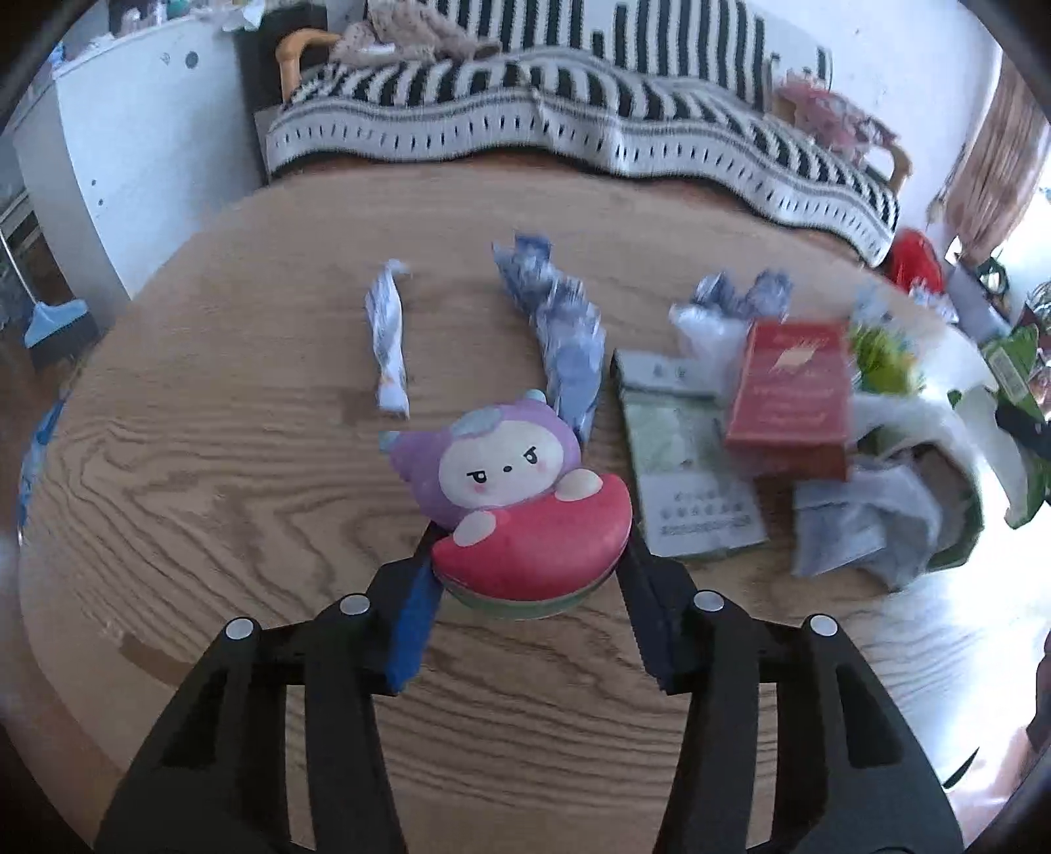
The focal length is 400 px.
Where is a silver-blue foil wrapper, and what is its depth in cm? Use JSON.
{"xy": [567, 324], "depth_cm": 19.6}
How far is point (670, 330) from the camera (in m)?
0.236
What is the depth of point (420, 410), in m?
0.190
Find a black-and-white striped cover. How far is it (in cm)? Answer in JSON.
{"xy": [563, 102], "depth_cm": 61.4}
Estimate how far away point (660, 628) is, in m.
0.071
